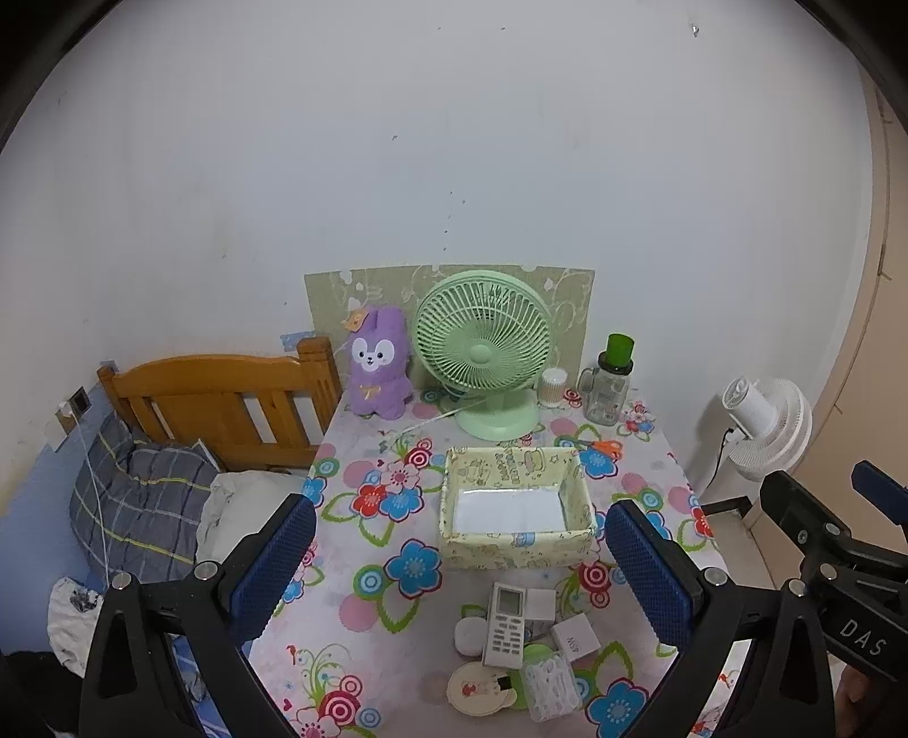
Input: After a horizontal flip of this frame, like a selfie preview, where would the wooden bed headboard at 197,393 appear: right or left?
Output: right
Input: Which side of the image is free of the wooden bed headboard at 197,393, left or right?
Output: right
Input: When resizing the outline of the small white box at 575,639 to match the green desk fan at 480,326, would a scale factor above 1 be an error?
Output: no
